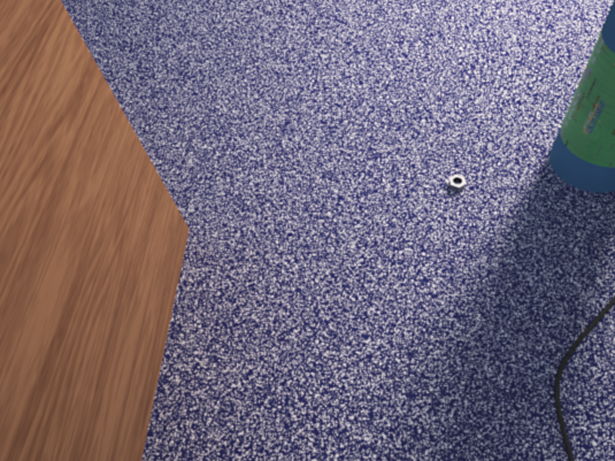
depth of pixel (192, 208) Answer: 55.4cm
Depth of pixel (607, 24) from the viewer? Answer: 39.7cm
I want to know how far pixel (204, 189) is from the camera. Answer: 56.9cm
